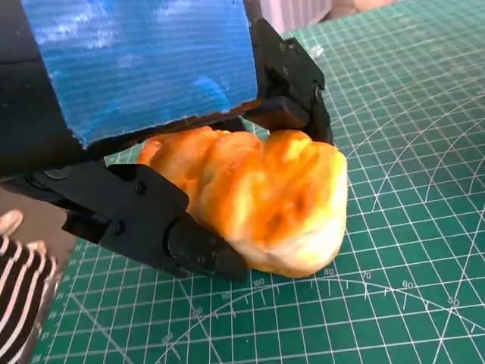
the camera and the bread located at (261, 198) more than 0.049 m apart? Yep
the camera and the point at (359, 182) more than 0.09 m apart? Yep
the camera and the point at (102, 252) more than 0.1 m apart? Yep
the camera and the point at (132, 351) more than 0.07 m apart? Yep
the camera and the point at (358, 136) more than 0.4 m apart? Nope
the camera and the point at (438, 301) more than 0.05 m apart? Yep
